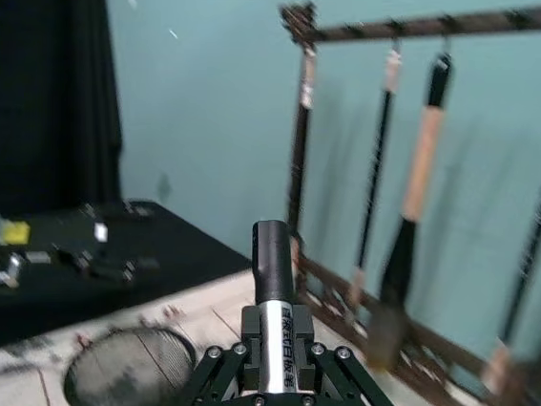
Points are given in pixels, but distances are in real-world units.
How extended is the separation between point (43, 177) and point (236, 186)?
57.2cm

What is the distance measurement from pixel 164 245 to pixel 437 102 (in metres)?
0.527

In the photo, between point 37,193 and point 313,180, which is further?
point 37,193

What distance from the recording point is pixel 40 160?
0.904 metres

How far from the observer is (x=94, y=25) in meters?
0.885

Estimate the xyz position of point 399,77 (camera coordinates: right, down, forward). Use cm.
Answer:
(14.2, -13.8, 41.6)

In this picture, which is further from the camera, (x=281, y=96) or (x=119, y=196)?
(x=119, y=196)

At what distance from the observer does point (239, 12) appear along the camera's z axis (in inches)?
23.10

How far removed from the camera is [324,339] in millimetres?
454

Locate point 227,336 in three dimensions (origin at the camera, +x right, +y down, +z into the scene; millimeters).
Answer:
(-51, 158, 445)

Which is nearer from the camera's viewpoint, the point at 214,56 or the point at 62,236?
the point at 62,236

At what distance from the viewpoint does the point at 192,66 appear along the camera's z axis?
0.701 m

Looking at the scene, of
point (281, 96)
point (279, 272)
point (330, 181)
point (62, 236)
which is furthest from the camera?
point (281, 96)

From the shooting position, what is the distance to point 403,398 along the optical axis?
377mm

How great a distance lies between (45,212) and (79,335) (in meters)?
0.650

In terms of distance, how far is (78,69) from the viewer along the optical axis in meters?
0.887

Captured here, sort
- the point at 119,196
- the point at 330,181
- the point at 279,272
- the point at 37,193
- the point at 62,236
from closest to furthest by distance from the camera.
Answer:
the point at 279,272 < the point at 62,236 < the point at 330,181 < the point at 37,193 < the point at 119,196

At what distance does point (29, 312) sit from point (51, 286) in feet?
0.200

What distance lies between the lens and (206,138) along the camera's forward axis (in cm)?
70.4

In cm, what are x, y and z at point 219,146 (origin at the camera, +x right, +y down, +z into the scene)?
(-9.2, -10.2, 67.8)

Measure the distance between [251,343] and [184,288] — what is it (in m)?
0.413

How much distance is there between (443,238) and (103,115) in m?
0.850

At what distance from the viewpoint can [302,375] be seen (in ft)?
0.467
